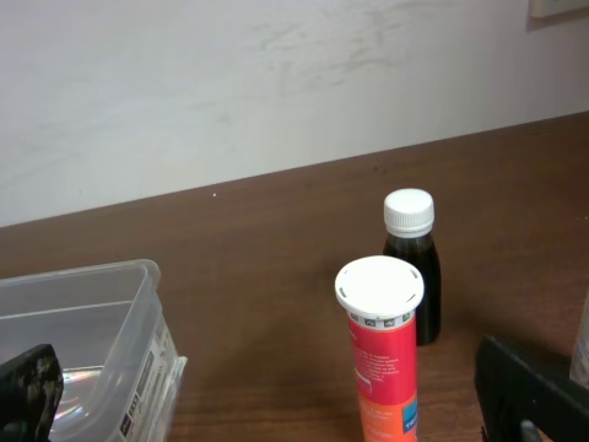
[request] Should the gripper translate right or left in the image frame to decrease separation from the dark bottle @ (409, 214)?
[reply] Right
[request] Does the gripper overshoot the dark bottle @ (409, 214) with its fingertips when it advances 6.2 cm in its pointing direction?
[reply] No
